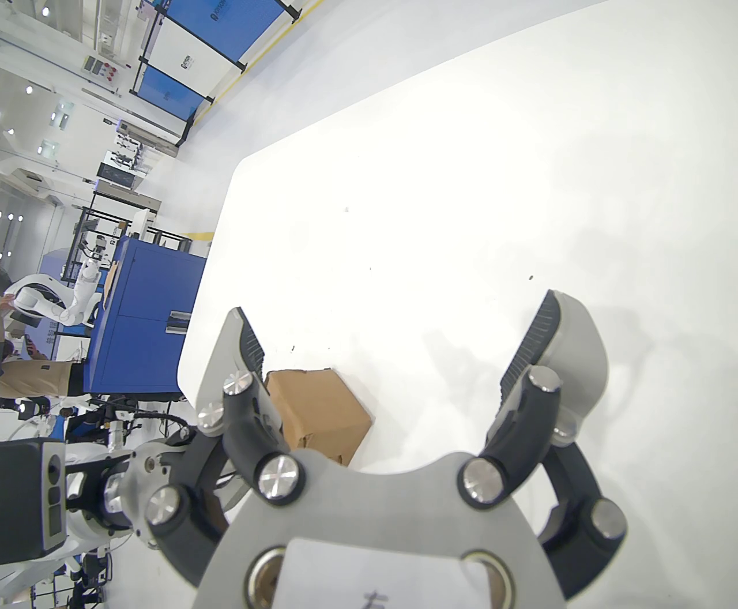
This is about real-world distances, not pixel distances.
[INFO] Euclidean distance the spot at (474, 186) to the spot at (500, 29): 1460 mm.
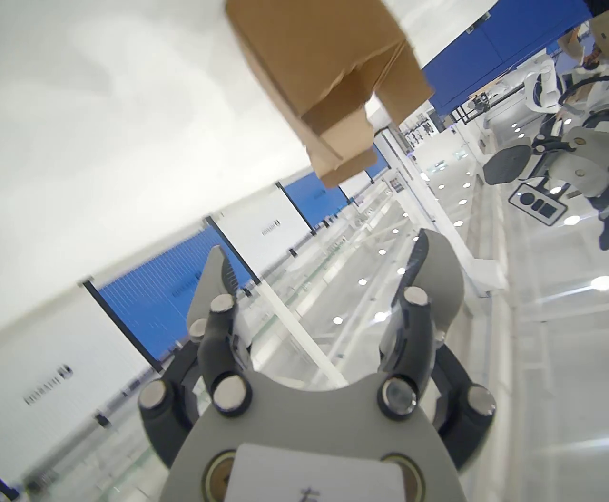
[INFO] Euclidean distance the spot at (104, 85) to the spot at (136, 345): 3111 mm.
